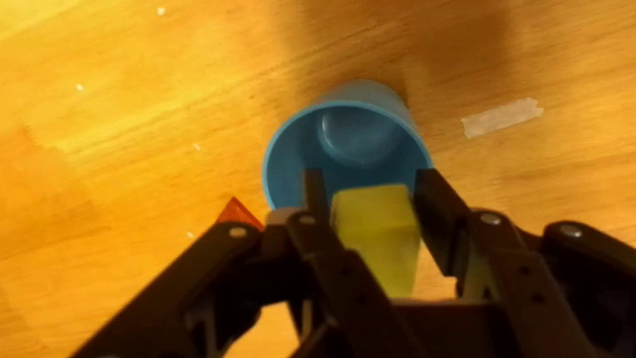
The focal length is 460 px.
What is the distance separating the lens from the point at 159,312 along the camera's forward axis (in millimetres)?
89

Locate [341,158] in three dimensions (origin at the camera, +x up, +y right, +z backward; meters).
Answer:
(0.013, 0.014, -0.276)

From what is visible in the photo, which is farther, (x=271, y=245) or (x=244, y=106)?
(x=244, y=106)

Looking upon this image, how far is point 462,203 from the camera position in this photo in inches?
5.62

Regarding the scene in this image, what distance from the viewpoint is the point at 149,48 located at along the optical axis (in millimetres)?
280

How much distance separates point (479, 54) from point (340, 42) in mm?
76

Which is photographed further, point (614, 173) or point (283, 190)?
point (614, 173)

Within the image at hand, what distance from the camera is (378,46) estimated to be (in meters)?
0.256

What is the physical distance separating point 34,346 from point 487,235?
1.512 ft

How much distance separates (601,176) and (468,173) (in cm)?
7.0

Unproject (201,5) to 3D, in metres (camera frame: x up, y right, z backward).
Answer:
(0.102, -0.069, -0.264)

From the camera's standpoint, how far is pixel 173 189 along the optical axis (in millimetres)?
322

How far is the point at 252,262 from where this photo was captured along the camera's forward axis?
114 millimetres

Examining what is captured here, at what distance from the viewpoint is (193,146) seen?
0.304 metres

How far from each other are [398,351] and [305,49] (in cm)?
21.6

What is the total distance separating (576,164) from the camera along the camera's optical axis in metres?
0.264

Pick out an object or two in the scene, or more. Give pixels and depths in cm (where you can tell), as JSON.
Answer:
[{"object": "yellow block", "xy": [376, 219], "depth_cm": 15.1}, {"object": "cup", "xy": [280, 156]}]

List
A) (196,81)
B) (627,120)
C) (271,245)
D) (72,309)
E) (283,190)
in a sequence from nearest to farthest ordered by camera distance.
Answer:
(271,245) → (283,190) → (627,120) → (196,81) → (72,309)
